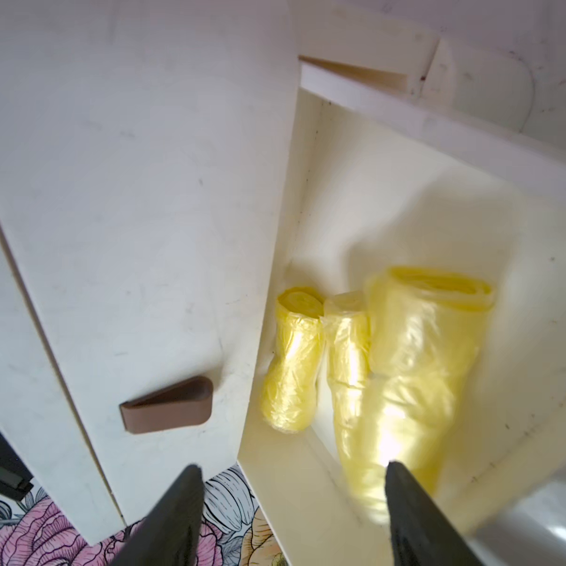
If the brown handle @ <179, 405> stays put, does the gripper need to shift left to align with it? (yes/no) yes
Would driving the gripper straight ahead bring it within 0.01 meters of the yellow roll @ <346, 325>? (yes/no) no
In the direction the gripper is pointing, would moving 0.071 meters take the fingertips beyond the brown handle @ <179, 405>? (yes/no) yes
